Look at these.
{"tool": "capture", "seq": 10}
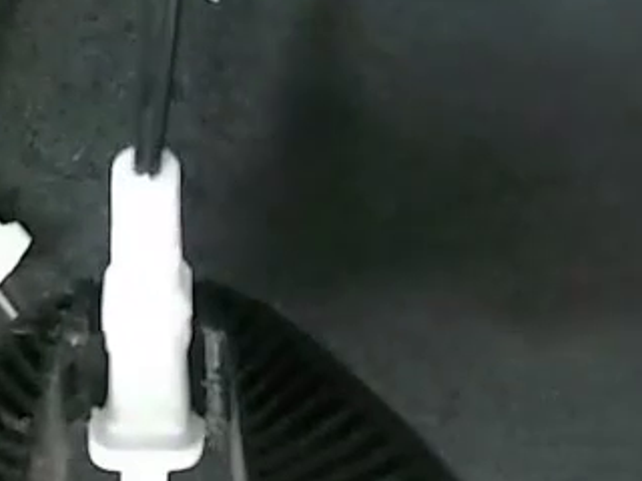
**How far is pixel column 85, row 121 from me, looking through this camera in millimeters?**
124

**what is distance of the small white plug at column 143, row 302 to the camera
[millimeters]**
119

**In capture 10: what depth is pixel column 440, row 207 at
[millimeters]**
133

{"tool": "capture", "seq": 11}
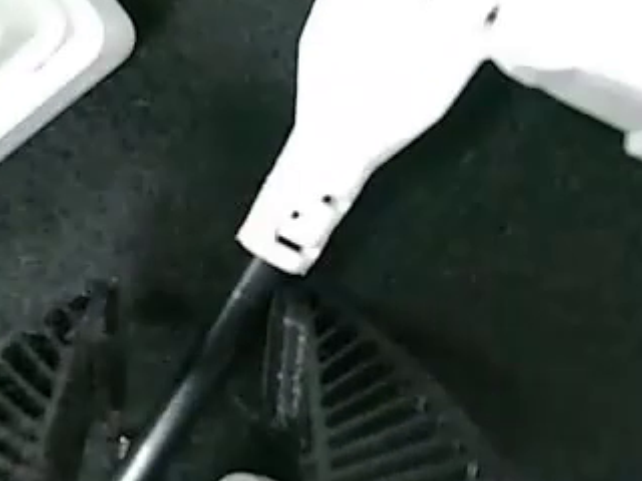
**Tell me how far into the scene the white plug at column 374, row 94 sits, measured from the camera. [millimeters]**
97

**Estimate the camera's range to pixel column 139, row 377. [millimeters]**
119

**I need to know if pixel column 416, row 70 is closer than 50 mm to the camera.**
nope

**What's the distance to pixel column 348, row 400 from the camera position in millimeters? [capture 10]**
108

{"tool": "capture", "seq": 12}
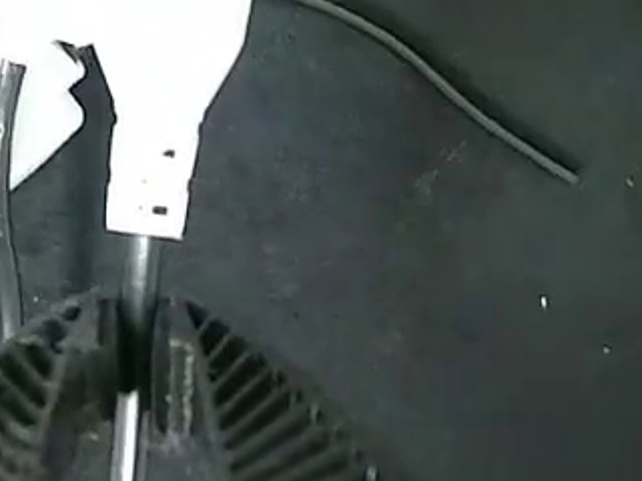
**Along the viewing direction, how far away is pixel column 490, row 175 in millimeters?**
218

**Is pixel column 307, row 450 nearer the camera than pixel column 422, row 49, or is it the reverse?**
pixel column 307, row 450

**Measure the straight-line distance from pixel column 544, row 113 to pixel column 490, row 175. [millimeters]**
19

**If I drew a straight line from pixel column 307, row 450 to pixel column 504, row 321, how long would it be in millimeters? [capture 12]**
144

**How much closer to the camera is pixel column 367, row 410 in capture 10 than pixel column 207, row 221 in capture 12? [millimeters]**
112

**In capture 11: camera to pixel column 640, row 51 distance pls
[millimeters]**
84

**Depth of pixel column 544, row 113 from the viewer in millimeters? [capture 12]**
212

